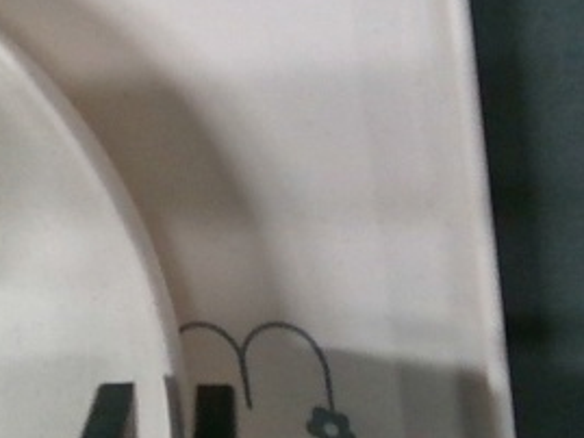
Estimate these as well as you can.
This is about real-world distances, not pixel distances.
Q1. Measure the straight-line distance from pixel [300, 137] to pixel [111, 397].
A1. That's roughly 62 millimetres.

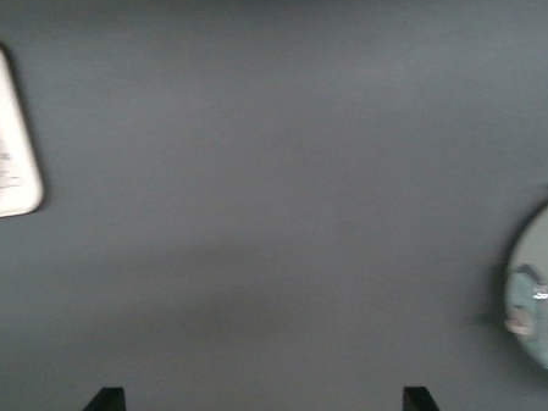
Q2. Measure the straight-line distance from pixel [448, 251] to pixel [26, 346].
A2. That's roughly 603 millimetres.

